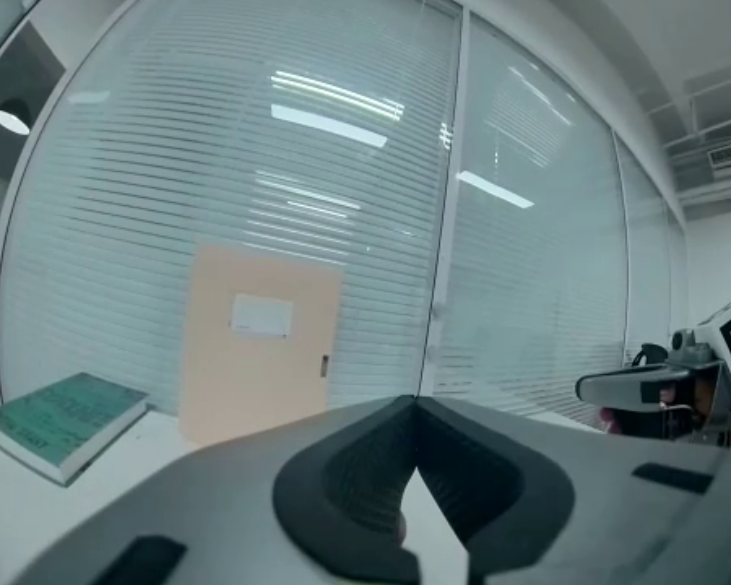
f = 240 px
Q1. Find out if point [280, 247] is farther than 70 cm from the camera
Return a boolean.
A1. False

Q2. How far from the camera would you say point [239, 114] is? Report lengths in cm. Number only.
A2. 44.3

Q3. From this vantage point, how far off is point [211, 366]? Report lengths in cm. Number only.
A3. 36.1

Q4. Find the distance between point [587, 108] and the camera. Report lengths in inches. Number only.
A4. 29.6

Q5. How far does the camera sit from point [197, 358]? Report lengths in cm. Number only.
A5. 35.7

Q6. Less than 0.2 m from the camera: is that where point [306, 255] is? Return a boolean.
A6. False

